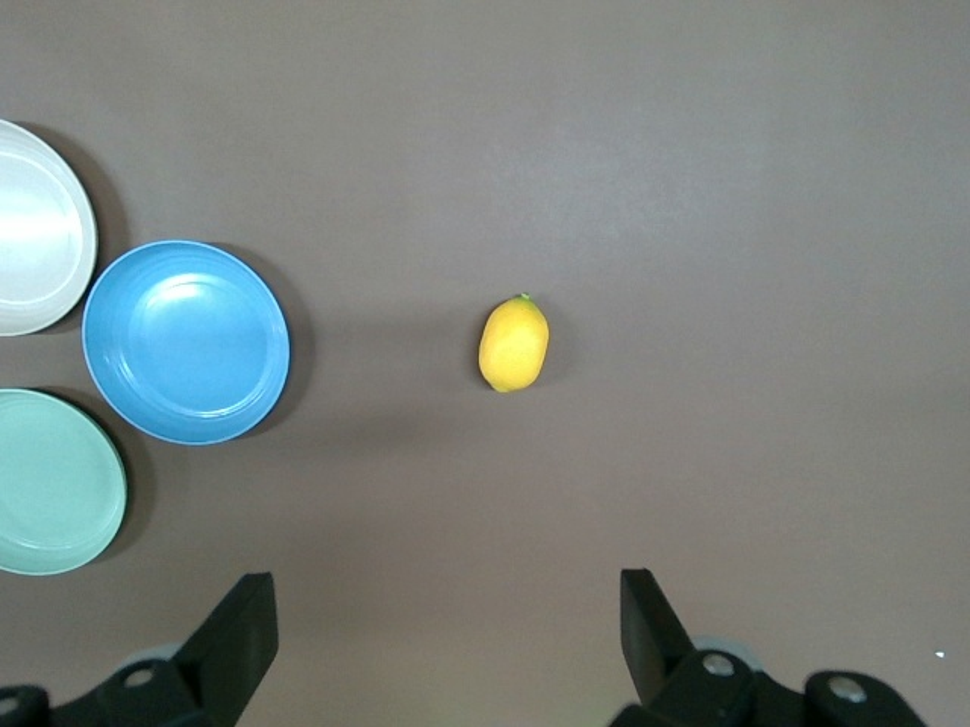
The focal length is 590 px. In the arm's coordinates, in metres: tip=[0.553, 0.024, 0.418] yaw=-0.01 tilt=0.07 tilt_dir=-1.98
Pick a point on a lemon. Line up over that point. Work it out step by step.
Lemon: at (513, 347)
Going straight down, the gripper lands at: (484, 353)
Offset right in the image ≈ 0.026 m
Offset up in the image ≈ 0.007 m
Image right, in the arm's axes = (cos(yaw), sin(yaw)) = (cos(-0.01), sin(-0.01)) = (1.000, -0.010)
Image up, in the arm's axes = (-sin(yaw), cos(yaw)) = (0.010, 1.000)
Move = offset right × image right + offset up × image up = 0.026 × (1.000, -0.010) + 0.007 × (0.010, 1.000) = (0.026, 0.007) m
Target = tip + move = (0.553, 0.024) + (0.026, 0.007) = (0.579, 0.031) m
Distance to move = √(0.026² + 0.007²) = 0.027 m
Lined up to begin with (within 0.02 m)? 0.027 ≥ 0.02, so no
